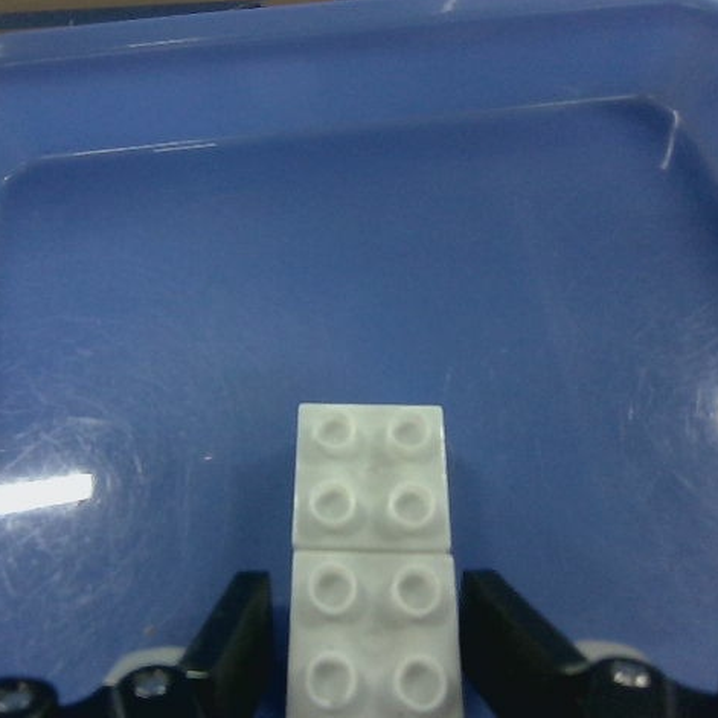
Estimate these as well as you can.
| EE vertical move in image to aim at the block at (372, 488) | up |
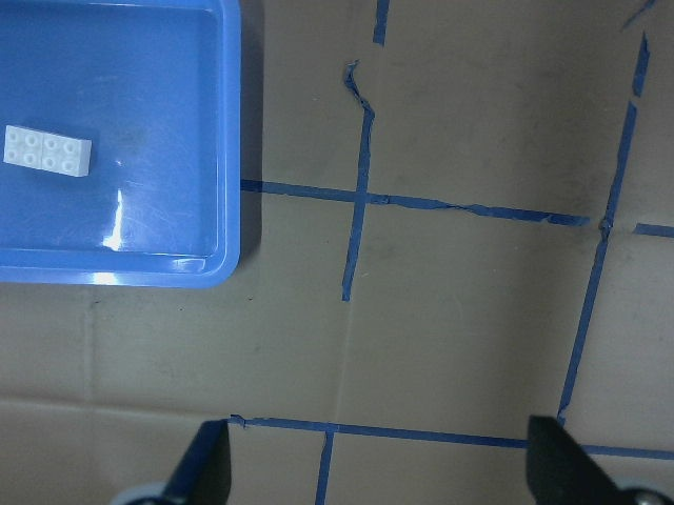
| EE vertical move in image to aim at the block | up |
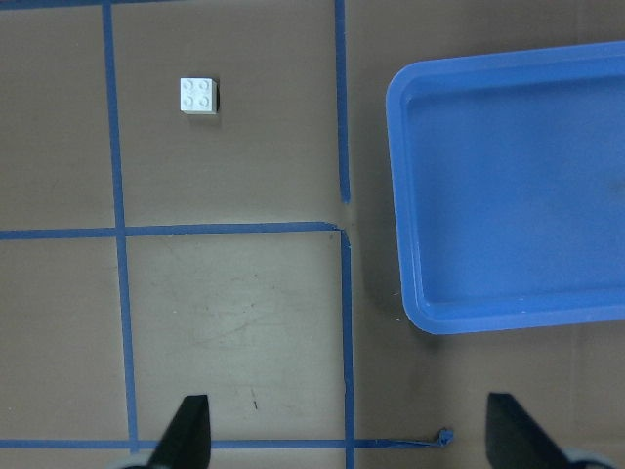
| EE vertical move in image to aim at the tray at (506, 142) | up |
